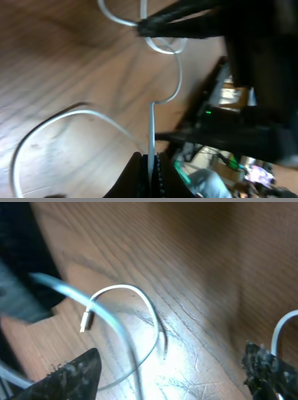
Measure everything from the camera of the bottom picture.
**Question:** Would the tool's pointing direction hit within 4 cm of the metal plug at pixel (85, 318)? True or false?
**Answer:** False

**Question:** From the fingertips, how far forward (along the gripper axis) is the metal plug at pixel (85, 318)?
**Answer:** Counting only the direction the gripper points, the metal plug at pixel (85, 318) is ahead of the jaw tips by 10.8 cm.

